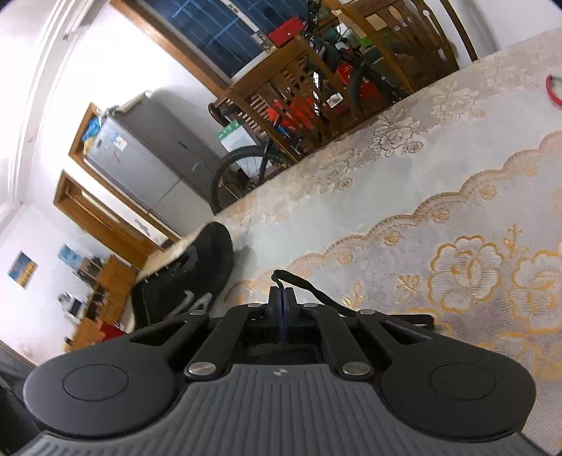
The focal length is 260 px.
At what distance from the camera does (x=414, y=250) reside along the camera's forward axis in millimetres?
230

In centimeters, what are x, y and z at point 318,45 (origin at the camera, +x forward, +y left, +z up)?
(100.6, -17.5, 86.1)

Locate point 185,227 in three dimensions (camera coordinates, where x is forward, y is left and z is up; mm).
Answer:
(2129, 805, 8)

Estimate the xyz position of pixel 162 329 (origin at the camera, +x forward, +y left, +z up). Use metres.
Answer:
(0.069, 0.036, -0.030)

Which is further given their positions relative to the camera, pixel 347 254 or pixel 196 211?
pixel 196 211

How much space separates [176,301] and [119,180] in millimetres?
1824

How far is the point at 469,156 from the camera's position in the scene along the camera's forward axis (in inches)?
9.27

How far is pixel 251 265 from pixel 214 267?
6.3 centimetres

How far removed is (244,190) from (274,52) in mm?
1023

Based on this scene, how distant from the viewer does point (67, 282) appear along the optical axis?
268.1 centimetres

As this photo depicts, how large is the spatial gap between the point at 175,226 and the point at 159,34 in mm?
1615

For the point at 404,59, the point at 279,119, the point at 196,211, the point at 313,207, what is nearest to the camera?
the point at 313,207

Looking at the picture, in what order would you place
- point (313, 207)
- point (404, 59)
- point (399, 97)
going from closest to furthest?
point (313, 207), point (404, 59), point (399, 97)

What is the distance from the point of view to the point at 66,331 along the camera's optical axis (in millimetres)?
2414

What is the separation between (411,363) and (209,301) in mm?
387

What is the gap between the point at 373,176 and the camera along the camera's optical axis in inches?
13.19

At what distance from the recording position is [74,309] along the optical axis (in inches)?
100.31

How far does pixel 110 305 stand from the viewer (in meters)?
2.893

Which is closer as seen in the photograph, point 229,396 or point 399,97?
point 229,396

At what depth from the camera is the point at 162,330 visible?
0.226ft

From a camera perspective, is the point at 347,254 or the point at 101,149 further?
the point at 101,149

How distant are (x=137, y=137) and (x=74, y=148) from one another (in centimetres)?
142.6

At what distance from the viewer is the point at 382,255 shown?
255mm
